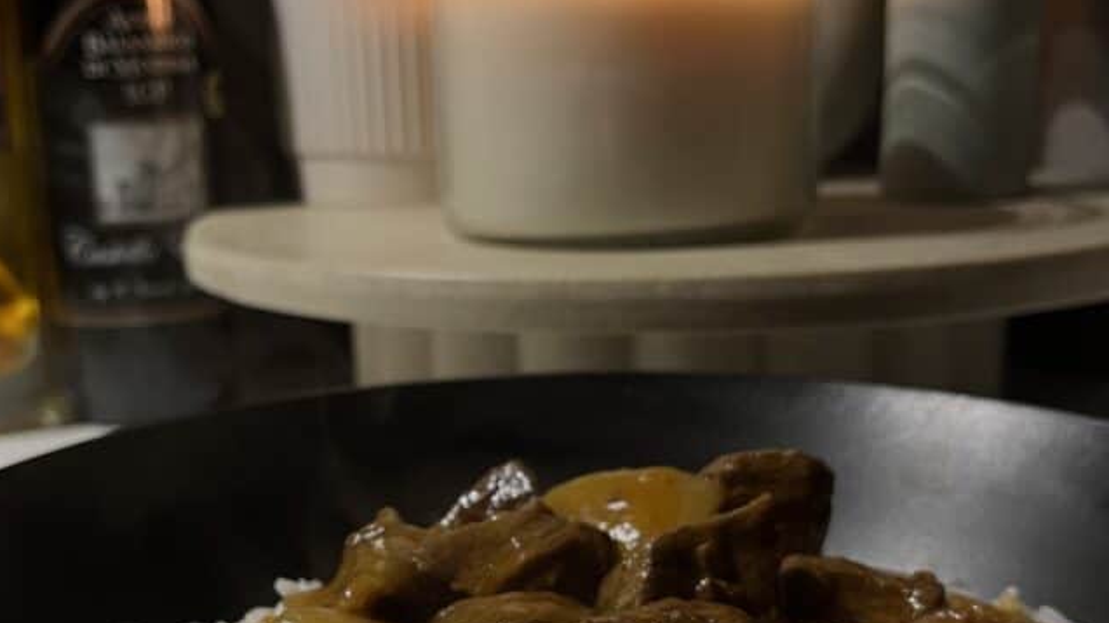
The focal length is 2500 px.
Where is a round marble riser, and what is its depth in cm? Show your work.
Position in the image: (702, 354)
Opposite edges: (354, 354), (1001, 354)
Size in pixels = 1001 - 354 = 647 px
Physical size ≈ 16.3 cm
Depth = focal length × physical size / size in pixels = 2500 × 16.3 / 647 = 63.0 cm
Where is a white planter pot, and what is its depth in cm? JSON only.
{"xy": [357, 44], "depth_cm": 70.5}
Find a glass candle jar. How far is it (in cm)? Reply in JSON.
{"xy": [627, 44], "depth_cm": 59.3}
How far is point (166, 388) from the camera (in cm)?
71.2
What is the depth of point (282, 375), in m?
0.794
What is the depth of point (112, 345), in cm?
70.4
